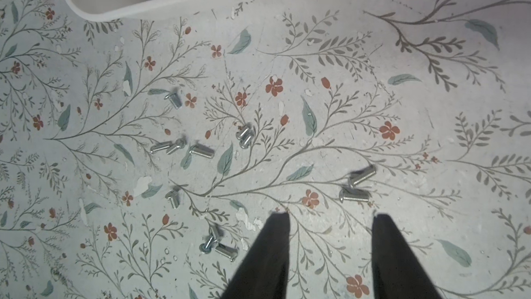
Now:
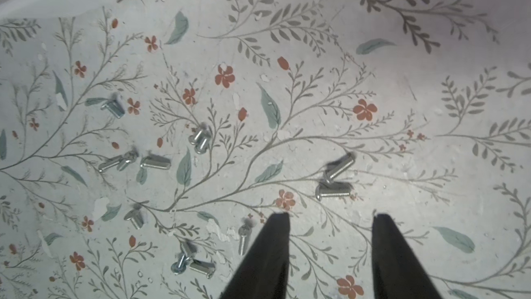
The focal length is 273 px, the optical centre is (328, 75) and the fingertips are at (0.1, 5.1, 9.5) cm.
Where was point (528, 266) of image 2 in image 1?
[516, 285]
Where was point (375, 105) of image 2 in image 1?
[398, 127]
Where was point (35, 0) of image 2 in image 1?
[145, 10]
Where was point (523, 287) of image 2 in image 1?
out of view
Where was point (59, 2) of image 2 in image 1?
[158, 11]
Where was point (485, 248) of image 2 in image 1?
[480, 264]
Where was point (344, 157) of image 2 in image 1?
[366, 168]
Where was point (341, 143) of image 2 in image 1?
[366, 156]
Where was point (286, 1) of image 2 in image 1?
[335, 34]
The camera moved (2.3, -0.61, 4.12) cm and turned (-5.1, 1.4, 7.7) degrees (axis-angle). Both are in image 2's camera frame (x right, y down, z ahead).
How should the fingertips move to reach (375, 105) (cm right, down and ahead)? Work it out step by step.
Same point in image 1: (398, 127)
Lens distortion: small
Without the rotation = (398, 127) rotated by (5.1, -1.4, -7.7) degrees = (395, 93)
Parallax in x = 395 − 375 = 20 px
Pixels from centre = 395 − 328 = 67 px
Depth = (focal length × move right − pixels from centre × move ahead) ÷ parallax = (273 × 2.3 − 67 × 4.12) ÷ 20 = (627.9 − 276.04) ÷ 20 = 351.86 ÷ 20 = 17.6 cm
Right of the camera = (x − centre x) × depth ÷ focal length = (375 − 328) × 17.6 ÷ 273 = 3.0 cm
Down from the camera = (y − centre y) × depth ÷ focal length = (105 − 75) × 17.6 ÷ 273 = 1.9 cm
From the fingertips = (right, down, depth) − fingertips = (3.0, 1.9, 17.6) − (0.1, 5.1, 9.5) = (2.9, -3.2, 8.1) cm
Is that point where the fingertips would close? no
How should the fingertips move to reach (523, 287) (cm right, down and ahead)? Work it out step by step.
Same point in image 1: out of view, so can't triangulate
Depth by eye ≈ 16.8 cm
Right of the camera ≈ 12.1 cm
Down from the camera ≈ 12.2 cm
From the fingertips = (right, down, depth) − fingertips = (12.1, 12.2, 16.8) − (0.1, 5.1, 9.5) = (12.0, 7.1, 7.3) cm
Is that point where the fingertips would close? no
